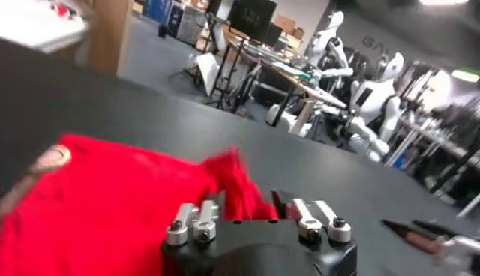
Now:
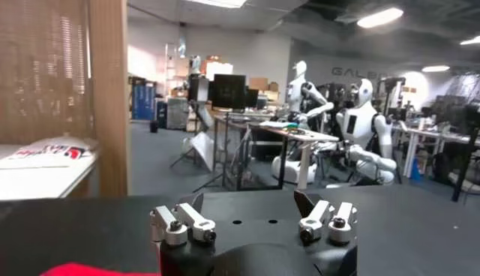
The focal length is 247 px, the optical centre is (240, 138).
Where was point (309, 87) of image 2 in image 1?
[336, 44]
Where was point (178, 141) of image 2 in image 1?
[184, 54]
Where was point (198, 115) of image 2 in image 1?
[212, 34]
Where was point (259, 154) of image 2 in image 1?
[260, 96]
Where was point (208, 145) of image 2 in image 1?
[213, 68]
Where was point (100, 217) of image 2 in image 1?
[72, 82]
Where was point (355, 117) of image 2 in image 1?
[370, 90]
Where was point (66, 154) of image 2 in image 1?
[52, 7]
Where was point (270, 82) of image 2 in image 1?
[297, 27]
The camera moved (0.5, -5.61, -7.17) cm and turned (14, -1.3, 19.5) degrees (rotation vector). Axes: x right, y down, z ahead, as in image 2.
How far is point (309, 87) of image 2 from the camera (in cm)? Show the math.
Match in image 1: (336, 44)
Lens distortion: small
With the camera's turn undone = (336, 44) rotated by (-14, 1.3, -19.5) degrees = (310, 82)
Shift in y = 82 − 87 = -5 px, too small to triangulate
Depth by eye ≈ 281.6 cm
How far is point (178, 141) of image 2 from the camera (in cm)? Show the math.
Match in image 1: (184, 54)
Lens distortion: small
With the camera's turn undone = (184, 54) rotated by (-14, 1.3, -19.5) degrees = (178, 138)
Shift in y = 138 − 141 = -3 px, too small to triangulate
Depth by eye ≈ 503.8 cm
